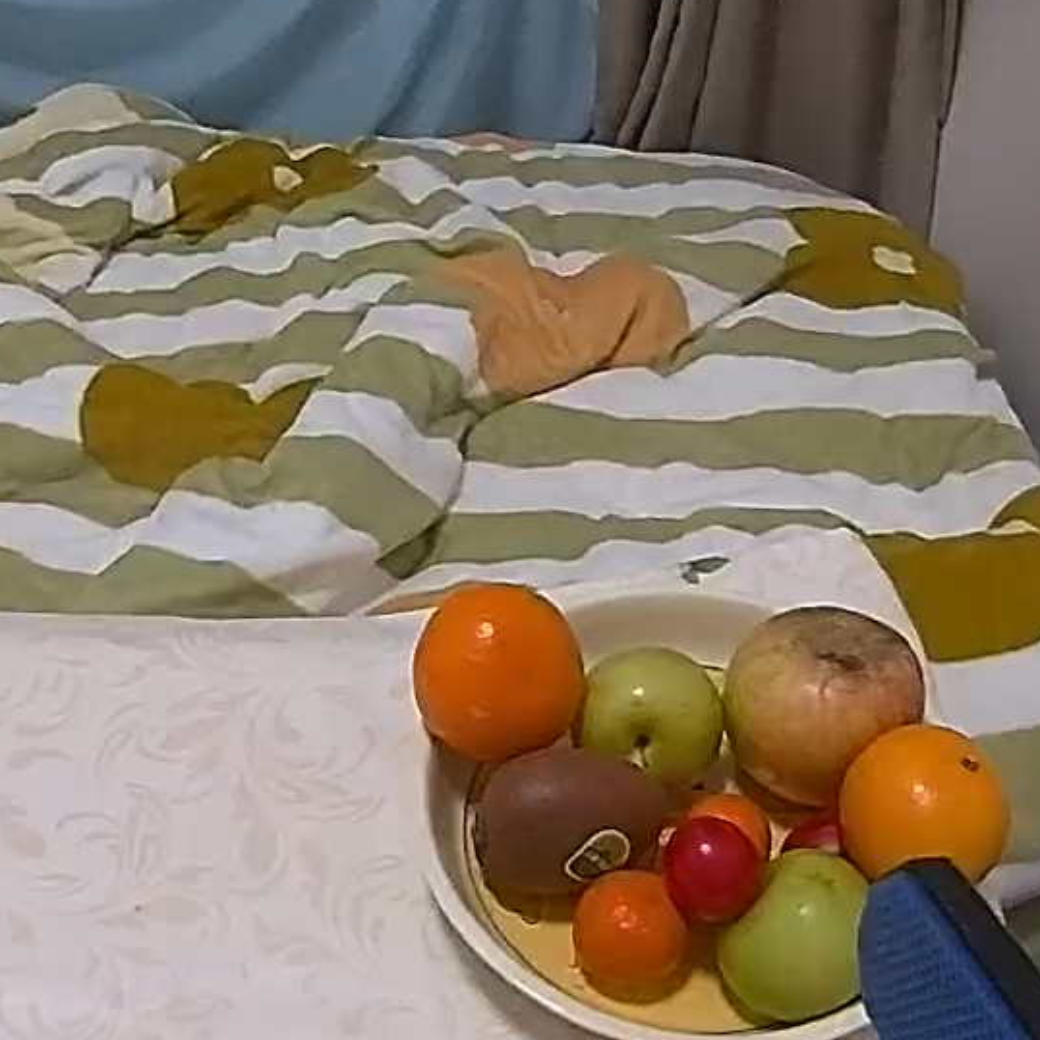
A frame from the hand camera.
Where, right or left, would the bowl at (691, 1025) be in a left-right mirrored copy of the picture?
Left.
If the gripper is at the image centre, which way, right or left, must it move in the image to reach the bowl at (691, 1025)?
Right.
